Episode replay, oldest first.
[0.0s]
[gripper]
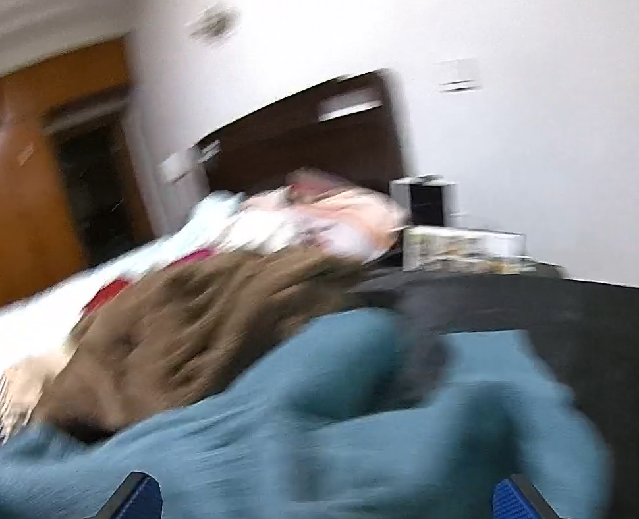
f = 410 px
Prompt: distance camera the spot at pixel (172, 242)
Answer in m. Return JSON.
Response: {"result_m": 1.75}

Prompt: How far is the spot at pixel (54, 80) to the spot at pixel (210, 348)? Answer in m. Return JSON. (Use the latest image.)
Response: {"result_m": 3.83}

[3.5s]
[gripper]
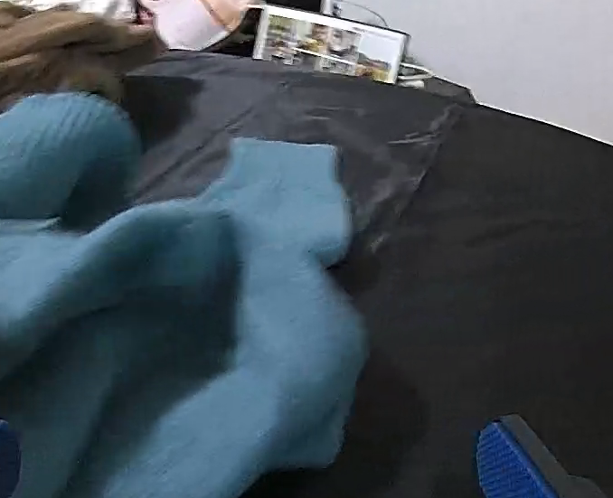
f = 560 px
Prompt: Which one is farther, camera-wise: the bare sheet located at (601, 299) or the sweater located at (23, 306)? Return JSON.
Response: {"result": "bare sheet"}

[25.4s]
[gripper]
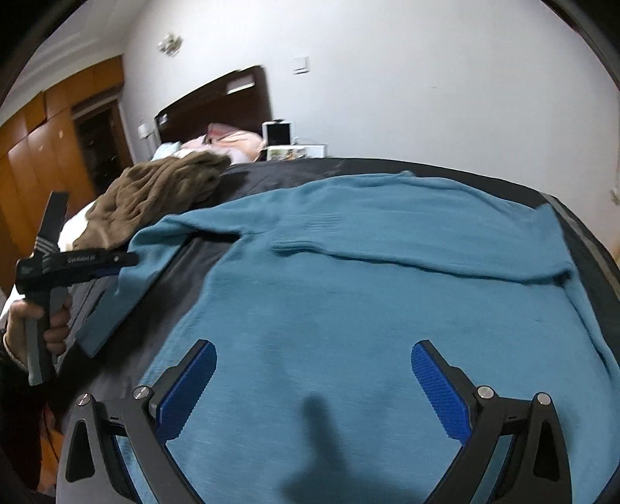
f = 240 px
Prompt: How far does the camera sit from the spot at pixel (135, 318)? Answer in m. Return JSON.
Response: {"result_m": 0.21}

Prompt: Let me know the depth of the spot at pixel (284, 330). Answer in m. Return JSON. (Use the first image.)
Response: {"result_m": 0.34}

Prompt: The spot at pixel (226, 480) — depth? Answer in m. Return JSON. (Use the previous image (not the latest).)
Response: {"result_m": 0.16}

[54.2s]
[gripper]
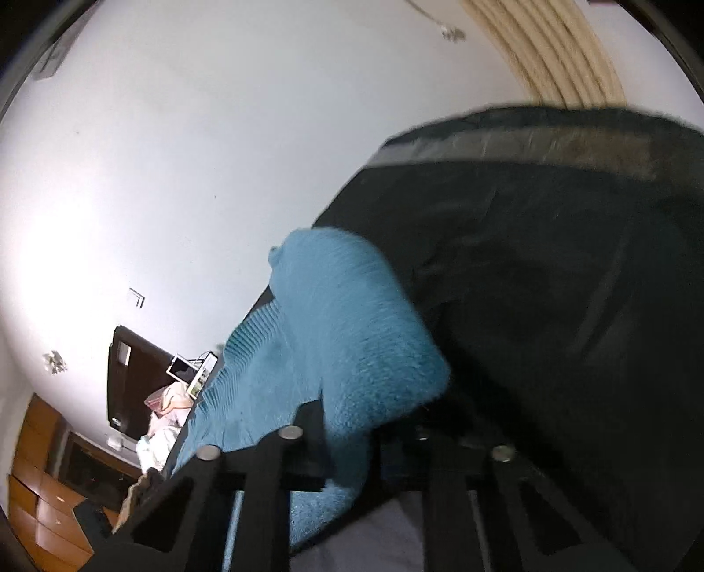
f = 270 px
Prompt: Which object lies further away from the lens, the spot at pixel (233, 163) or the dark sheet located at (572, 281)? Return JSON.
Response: {"result": "spot at pixel (233, 163)"}

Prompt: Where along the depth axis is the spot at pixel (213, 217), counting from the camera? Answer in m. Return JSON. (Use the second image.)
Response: {"result_m": 0.21}

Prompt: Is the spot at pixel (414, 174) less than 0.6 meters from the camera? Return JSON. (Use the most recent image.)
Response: {"result": true}

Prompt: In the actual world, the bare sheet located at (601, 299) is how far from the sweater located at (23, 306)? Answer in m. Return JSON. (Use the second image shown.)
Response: {"result_m": 0.29}

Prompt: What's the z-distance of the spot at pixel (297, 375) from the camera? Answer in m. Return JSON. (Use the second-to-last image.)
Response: {"result_m": 0.15}

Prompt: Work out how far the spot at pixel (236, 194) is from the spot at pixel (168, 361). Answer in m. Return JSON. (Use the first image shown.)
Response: {"result_m": 1.99}

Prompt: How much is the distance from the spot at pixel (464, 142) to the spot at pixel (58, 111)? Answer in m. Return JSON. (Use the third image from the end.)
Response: {"result_m": 0.30}

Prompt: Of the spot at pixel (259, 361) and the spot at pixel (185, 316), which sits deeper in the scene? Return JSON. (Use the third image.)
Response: {"result": "spot at pixel (185, 316)"}

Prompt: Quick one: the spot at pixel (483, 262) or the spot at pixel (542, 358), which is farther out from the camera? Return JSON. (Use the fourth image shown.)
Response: {"result": "spot at pixel (483, 262)"}

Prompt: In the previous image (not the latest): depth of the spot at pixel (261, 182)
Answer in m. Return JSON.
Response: {"result_m": 0.46}

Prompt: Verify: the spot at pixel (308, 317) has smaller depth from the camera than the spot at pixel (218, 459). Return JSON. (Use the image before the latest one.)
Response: {"result": false}

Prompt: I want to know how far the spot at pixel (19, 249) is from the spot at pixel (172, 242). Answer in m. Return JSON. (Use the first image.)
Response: {"result_m": 2.15}

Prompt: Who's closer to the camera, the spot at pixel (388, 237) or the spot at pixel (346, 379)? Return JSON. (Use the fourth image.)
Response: {"result": "spot at pixel (346, 379)"}

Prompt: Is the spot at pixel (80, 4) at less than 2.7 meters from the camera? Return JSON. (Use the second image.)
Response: {"result": true}

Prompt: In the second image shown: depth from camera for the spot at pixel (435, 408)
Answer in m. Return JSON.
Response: {"result_m": 0.23}

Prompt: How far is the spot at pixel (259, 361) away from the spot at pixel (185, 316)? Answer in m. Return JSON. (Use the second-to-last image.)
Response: {"result_m": 0.10}

